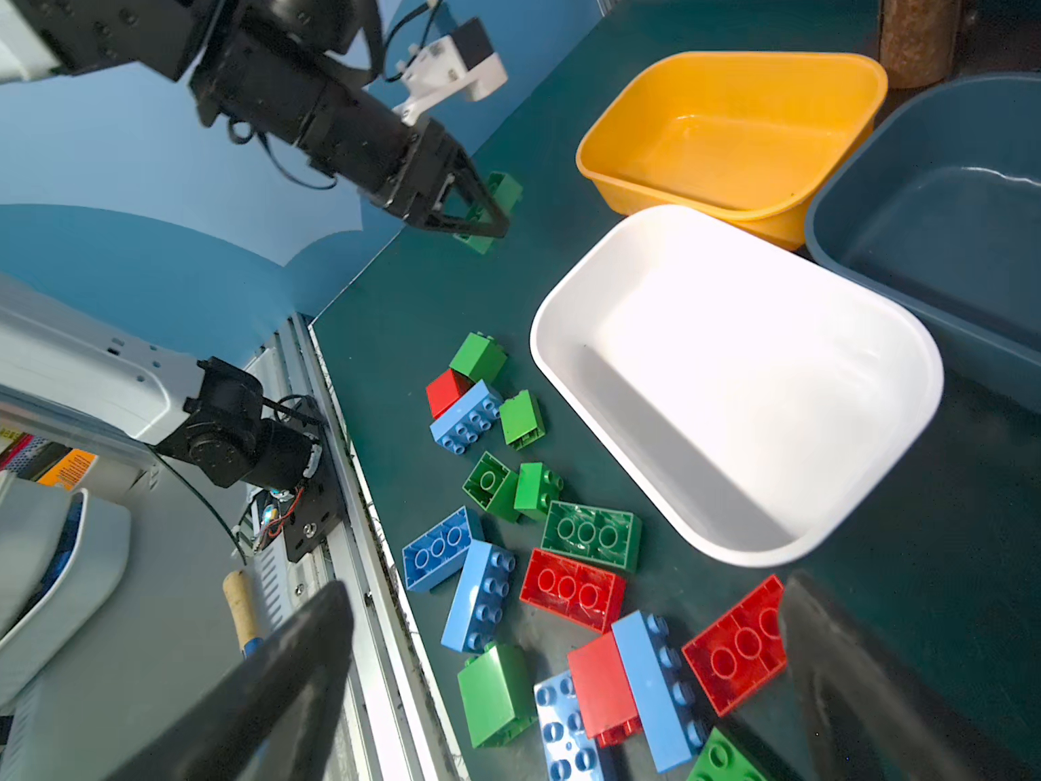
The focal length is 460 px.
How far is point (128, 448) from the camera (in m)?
0.683
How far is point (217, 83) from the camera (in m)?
0.258
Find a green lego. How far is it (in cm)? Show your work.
Position in the image: (496, 686)
Edges: (462, 701), (532, 687)
Size in pixels = √((532 − 462)² + (701 − 687)²) = 71 px
True size ≈ 4.2 cm
Depth = focal length × true size ÷ size in pixels = 460 × 4.2 ÷ 71 = 27.2 cm
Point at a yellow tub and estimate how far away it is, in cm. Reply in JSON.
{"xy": [726, 131], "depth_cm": 46.2}
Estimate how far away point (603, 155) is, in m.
0.472
